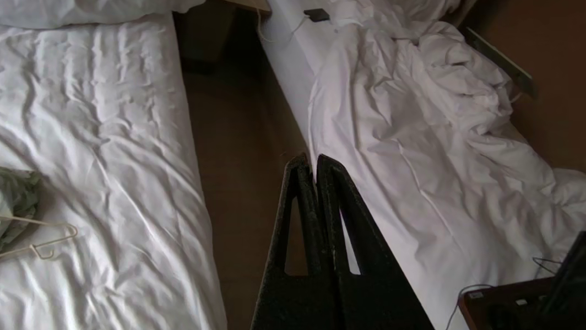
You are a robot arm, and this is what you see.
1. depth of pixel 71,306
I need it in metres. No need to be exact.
0.56 metres
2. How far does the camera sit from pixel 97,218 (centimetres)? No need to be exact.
66 centimetres
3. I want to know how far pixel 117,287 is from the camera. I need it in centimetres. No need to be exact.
60 centimetres
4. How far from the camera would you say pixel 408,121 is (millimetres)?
1284 millimetres
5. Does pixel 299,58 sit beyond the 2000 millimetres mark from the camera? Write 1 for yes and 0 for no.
0
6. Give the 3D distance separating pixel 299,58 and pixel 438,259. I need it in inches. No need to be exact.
39 inches
